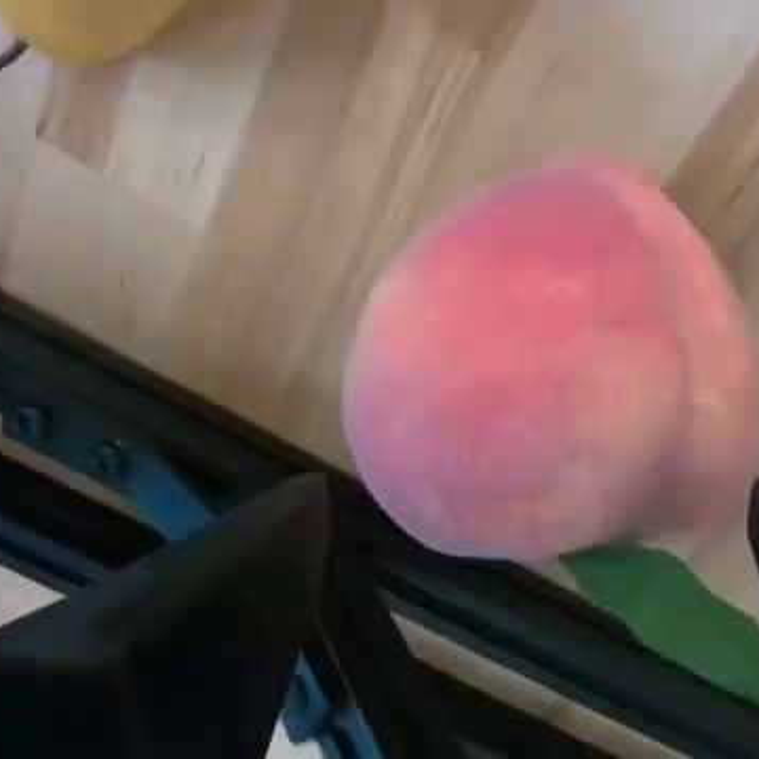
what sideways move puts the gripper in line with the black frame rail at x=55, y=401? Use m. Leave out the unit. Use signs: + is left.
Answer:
0.116
